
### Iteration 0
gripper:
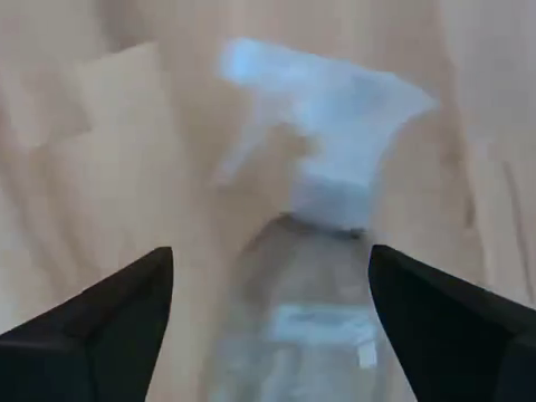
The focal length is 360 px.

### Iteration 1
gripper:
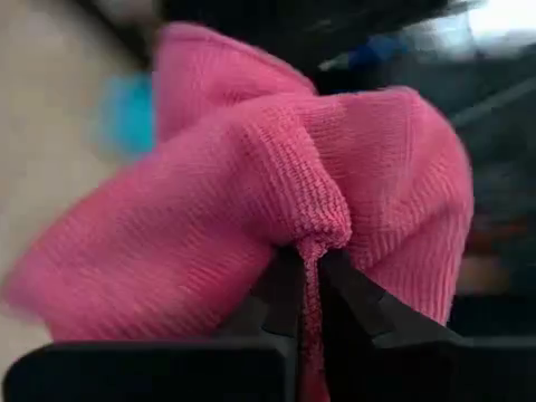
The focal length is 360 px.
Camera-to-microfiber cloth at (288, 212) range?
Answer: 87 mm

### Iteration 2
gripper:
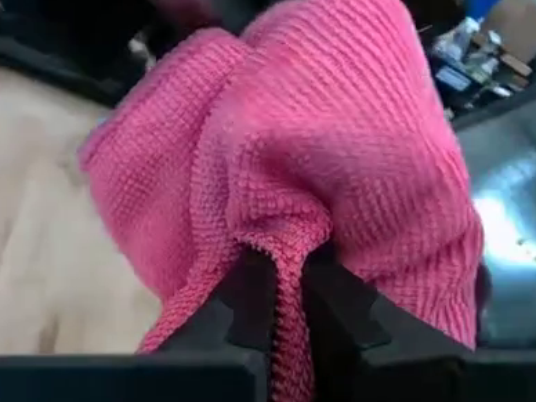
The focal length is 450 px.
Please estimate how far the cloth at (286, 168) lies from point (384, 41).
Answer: 32 mm
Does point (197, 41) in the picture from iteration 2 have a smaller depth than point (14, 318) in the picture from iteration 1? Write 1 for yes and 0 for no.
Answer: 1

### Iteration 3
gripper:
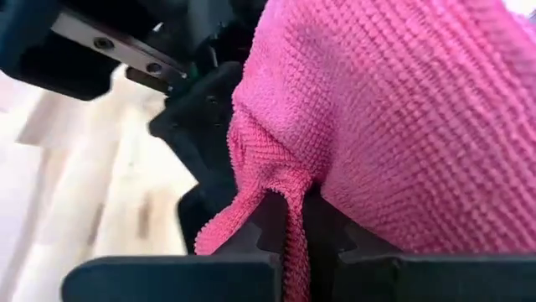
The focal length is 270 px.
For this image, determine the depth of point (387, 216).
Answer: 81 mm
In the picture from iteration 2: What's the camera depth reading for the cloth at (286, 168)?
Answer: 92 mm
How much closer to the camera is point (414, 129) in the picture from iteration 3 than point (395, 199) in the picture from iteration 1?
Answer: 24 mm
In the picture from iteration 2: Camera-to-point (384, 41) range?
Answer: 91 mm
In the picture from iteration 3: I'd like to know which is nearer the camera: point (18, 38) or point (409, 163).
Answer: point (409, 163)
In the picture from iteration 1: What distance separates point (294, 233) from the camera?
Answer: 89 mm
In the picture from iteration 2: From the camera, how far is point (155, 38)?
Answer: 123 mm
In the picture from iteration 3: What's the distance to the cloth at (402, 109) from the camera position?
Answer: 74 mm
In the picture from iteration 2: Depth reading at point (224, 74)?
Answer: 102 mm
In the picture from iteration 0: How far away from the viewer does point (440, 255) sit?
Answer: 190 mm
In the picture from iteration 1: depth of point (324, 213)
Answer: 88 mm
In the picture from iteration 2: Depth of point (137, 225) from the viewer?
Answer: 110 mm
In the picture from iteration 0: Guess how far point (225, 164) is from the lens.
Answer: 183 mm
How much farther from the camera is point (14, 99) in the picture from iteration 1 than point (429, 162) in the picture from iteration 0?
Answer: 137 mm
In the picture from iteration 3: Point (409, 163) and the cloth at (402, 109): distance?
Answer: 16 mm
